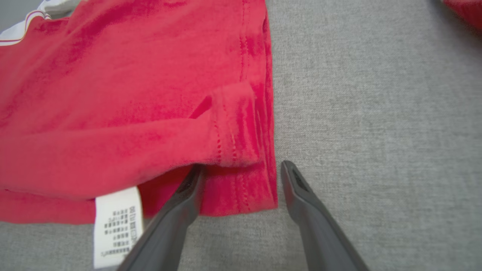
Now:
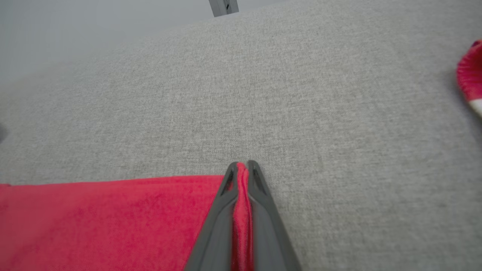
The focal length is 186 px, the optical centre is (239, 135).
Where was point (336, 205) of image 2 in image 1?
[334, 37]
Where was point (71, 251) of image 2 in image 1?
[153, 70]
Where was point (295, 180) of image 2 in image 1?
[307, 27]
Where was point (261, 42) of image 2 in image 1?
out of view
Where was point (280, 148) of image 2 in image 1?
[298, 14]
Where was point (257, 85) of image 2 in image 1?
out of view
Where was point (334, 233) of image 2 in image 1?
[331, 48]
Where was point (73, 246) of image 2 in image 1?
[154, 68]
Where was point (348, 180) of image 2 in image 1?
[342, 26]
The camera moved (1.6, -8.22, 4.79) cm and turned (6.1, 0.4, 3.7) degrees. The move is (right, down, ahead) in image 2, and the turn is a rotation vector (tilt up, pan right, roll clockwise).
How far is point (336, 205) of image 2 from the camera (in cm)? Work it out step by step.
Same point in image 1: (334, 37)
Lens distortion: small
With the camera's turn undone = (334, 37) rotated by (-6.1, -0.4, -3.7) degrees = (322, 56)
Disparity in y = 56 - 205 = -149 px
Pixels from centre = 56 - 135 = -79 px
Depth = (focal length * move down - pixels from centre * move ahead) / disparity = (186 * (-8.22) - (-79) * 4.79) / (-149) = (-1528.92 - (-378.41)) / (-149) = -1150.51 / (-149) = 7.7 cm
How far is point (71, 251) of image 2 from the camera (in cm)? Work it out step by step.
Same point in image 1: (153, 70)
Lens distortion: too large to triangulate
Depth by eye ≈ 8.4 cm
